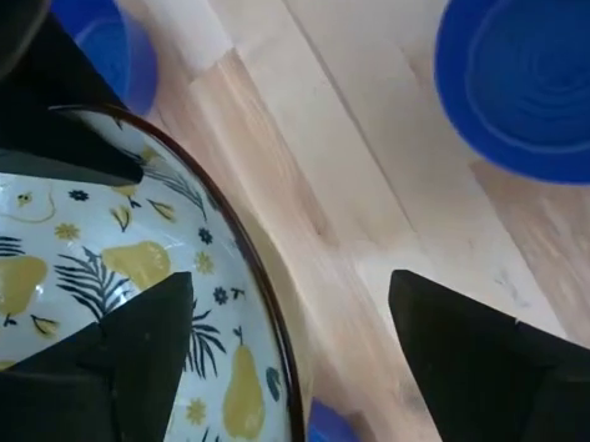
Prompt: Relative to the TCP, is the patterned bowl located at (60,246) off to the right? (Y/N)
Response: N

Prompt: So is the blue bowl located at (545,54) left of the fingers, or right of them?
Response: right

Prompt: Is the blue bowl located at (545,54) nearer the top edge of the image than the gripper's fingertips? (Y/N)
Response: Y

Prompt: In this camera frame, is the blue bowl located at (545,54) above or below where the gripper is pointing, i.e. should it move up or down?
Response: up

